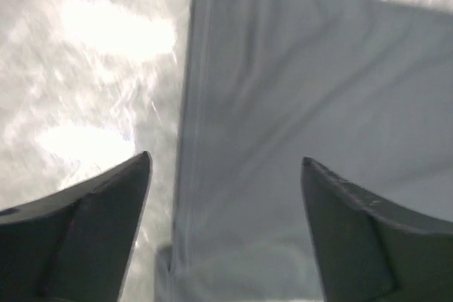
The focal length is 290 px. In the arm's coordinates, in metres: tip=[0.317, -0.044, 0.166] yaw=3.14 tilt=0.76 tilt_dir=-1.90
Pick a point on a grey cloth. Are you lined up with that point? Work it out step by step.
Grey cloth: at (358, 84)
Spot straight below the gripper: (187, 119)
Offset right in the picture ~ 0.199 m
Offset up in the picture ~ 0.036 m
Picture right, in the arm's axes = (cos(yaw), sin(yaw)) = (cos(3.14), sin(3.14)) = (-1.000, 0.002)
Picture up, in the arm's axes = (-sin(yaw), cos(yaw)) = (-0.002, -1.000)
Move = offset right * picture right + offset up * picture up = 0.199 * (-1.000, 0.002) + 0.036 * (-0.002, -1.000) = (-0.199, -0.036) m
Target = tip + move = (0.317, -0.044) + (-0.199, -0.036) = (0.118, -0.080) m
Length of the move = sqrt((-0.199)**2 + (-0.036)**2) = 0.202 m
Lined up (within 0.02 m)? 0.202 >= 0.02, so no
